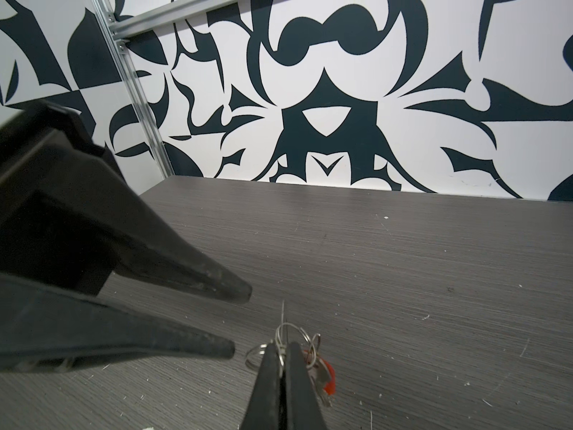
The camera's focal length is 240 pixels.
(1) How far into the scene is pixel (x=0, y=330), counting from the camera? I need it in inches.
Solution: About 2.4 in.
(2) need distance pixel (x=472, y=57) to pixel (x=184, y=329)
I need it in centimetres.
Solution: It comes to 56.8 cm.
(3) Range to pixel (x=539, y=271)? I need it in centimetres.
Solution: It's about 33.1 cm away.
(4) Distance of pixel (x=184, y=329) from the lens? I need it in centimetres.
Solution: Somewhere near 8.9 cm.
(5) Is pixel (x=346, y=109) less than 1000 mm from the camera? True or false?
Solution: True.
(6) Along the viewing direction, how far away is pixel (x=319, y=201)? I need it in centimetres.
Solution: I'd say 57.6 cm.
